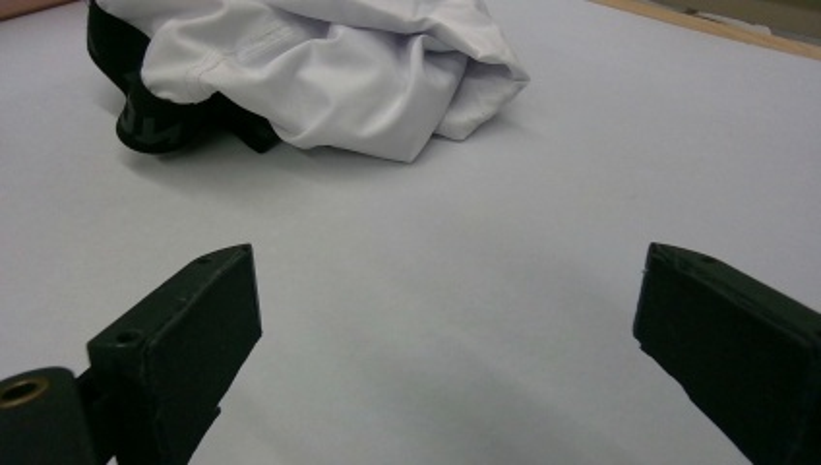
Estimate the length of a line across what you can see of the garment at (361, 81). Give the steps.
Physical size ≈ 20.5 cm
Edge pixels: (113, 81), (527, 81)
Size in the image = 527 - 113 = 414 px
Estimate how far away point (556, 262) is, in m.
0.166
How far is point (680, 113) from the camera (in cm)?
24.2
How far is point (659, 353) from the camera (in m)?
0.086
